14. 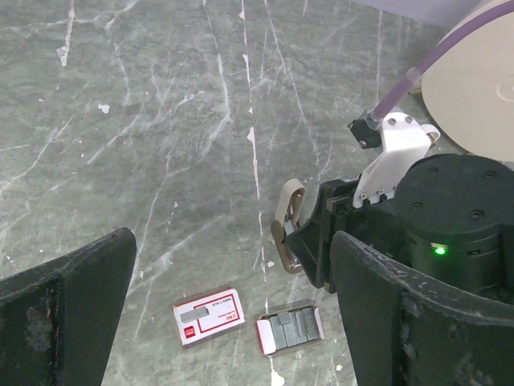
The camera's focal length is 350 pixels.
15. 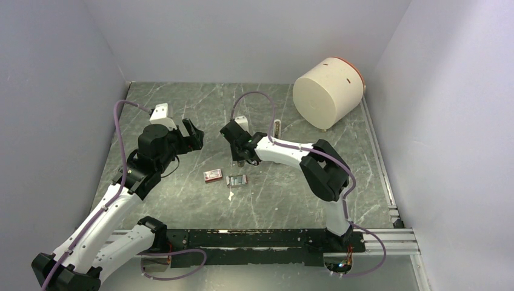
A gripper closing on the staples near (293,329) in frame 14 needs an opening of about 40 mm.
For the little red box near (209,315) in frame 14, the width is 39 mm.
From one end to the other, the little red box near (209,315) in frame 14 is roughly 67 mm.
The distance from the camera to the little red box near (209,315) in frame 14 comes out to 349 mm.
